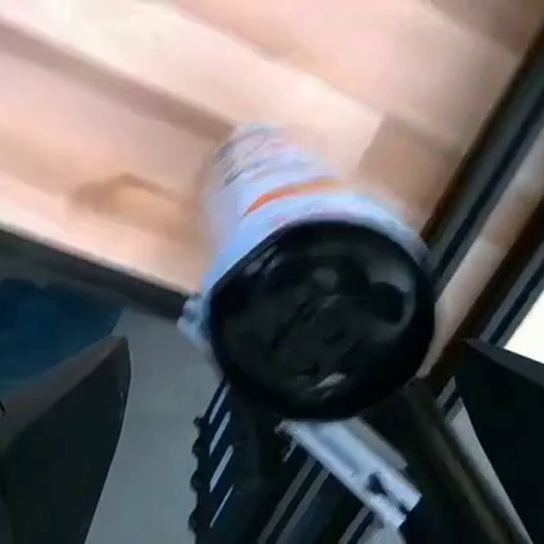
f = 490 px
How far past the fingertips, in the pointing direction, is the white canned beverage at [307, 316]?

1.3 cm

